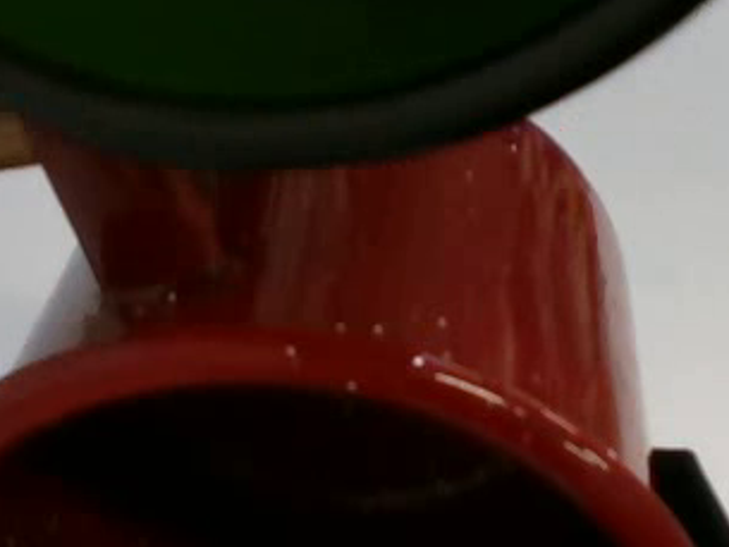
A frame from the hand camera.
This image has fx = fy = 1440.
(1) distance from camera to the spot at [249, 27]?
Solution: around 0.12m
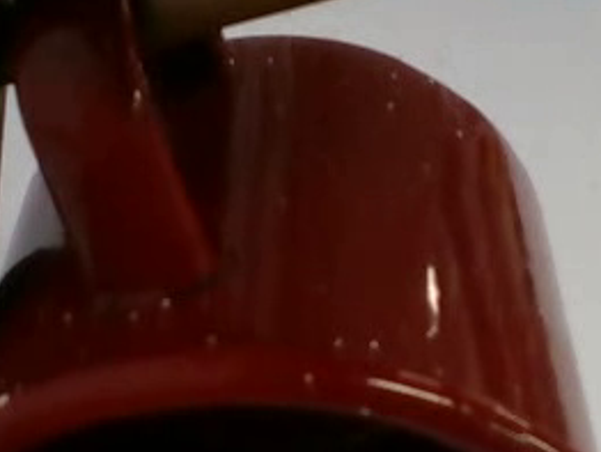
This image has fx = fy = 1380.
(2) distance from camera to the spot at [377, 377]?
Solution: around 0.15m
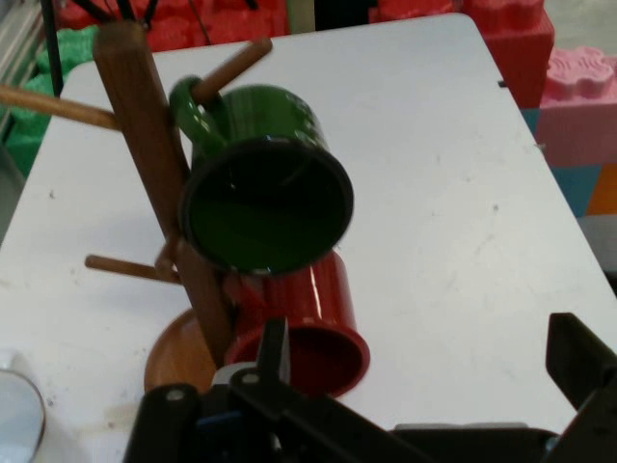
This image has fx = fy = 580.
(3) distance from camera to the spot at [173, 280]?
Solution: around 0.38m
